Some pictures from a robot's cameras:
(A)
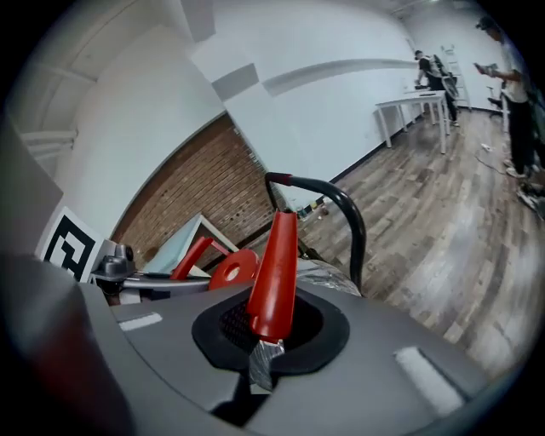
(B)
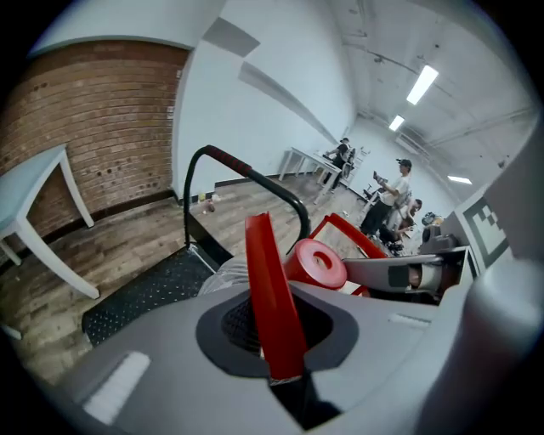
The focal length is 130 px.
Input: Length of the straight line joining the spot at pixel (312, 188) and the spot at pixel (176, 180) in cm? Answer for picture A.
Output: 148.0cm
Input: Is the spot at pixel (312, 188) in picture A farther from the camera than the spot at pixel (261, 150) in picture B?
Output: no
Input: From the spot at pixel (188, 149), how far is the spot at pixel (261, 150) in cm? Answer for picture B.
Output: 114.4cm
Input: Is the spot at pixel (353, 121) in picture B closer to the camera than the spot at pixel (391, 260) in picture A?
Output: no
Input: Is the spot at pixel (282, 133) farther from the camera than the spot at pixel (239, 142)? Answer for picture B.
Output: yes
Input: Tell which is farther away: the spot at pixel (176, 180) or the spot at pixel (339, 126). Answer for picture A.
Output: the spot at pixel (339, 126)
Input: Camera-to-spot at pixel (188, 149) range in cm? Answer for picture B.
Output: 87.5cm
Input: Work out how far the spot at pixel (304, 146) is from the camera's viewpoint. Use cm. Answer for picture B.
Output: 262.7cm
